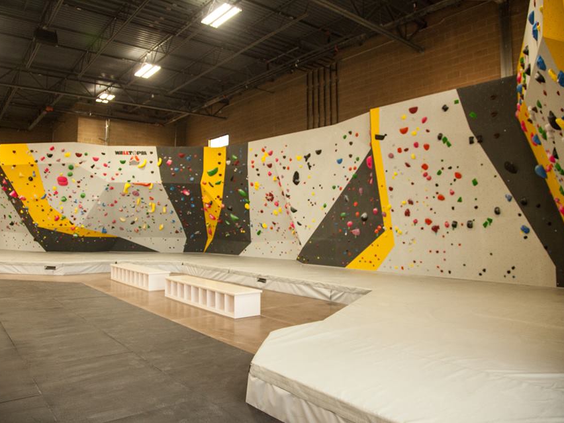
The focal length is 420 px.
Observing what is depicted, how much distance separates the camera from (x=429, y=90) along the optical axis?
7773mm

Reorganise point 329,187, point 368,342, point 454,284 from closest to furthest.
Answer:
point 368,342 → point 454,284 → point 329,187

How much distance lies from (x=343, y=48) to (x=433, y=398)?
8.87 metres

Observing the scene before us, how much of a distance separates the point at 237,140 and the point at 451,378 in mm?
11440

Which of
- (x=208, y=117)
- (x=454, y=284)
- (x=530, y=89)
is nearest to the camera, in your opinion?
(x=530, y=89)

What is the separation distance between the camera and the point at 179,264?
7.41 metres

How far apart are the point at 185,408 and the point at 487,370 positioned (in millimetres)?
1451

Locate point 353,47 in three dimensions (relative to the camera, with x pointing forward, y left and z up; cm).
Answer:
(914, -153, 351)

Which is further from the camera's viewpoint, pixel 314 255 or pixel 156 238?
pixel 156 238

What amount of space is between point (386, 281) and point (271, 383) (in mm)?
3116

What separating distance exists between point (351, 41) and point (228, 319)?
664cm

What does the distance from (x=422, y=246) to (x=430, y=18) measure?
15.3 ft

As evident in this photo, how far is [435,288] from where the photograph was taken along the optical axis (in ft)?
14.1

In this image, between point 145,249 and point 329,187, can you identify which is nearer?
point 329,187

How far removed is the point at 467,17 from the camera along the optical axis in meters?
7.22

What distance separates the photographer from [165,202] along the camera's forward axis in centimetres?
886

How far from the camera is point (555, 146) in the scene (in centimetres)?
312

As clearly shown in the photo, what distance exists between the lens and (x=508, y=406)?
1.62 metres

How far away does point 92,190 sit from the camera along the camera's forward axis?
855cm

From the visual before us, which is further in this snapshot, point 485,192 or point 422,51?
point 422,51

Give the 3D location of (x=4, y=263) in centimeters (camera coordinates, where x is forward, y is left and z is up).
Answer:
(700, 462, -86)

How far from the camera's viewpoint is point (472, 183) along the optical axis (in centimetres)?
488

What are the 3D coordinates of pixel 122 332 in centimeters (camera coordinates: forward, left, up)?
(355, 135, -102)
